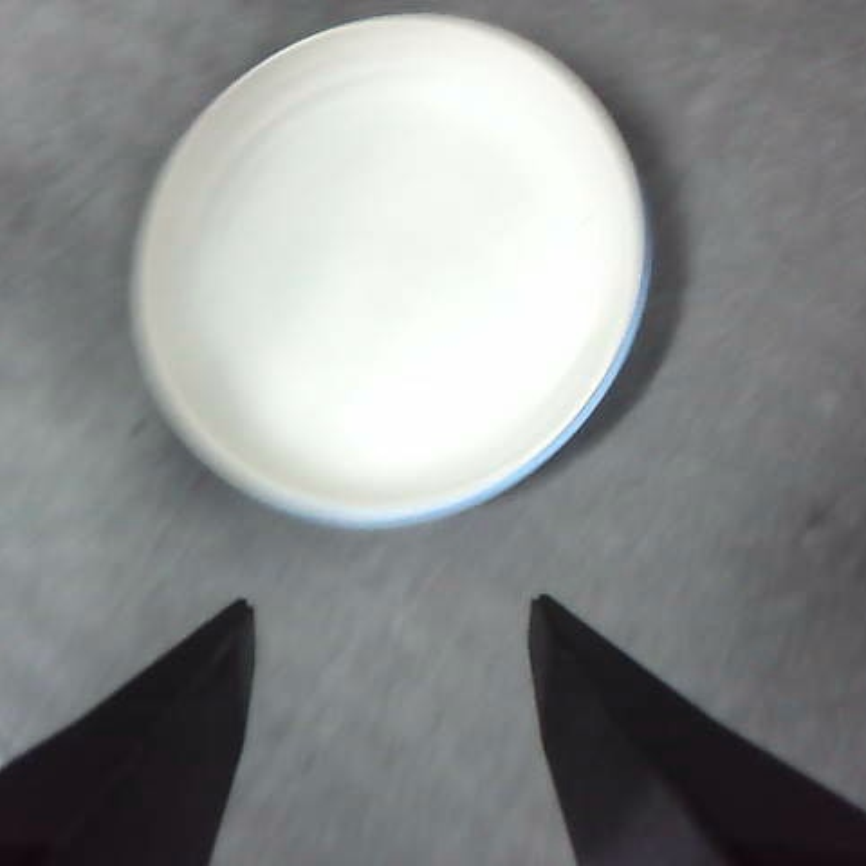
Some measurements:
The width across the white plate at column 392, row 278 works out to 20.4 cm.
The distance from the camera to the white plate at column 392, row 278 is 34.1 cm.
